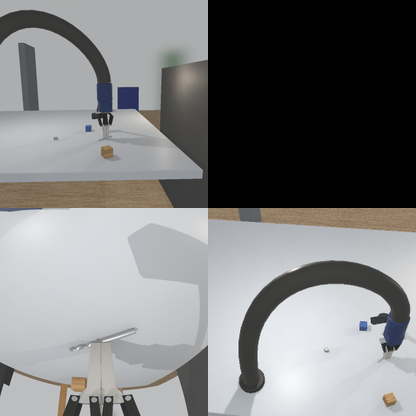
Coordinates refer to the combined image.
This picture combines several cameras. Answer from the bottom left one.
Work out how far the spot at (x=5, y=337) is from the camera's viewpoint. About 12.3 centimetres.
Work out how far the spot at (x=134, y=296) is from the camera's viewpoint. About 8.6 centimetres.
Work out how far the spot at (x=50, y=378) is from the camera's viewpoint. About 25.2 centimetres.
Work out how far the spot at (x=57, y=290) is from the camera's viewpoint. About 8.0 centimetres.
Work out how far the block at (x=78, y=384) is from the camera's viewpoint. About 20.5 centimetres.
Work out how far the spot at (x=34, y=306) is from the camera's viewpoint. About 8.8 centimetres.
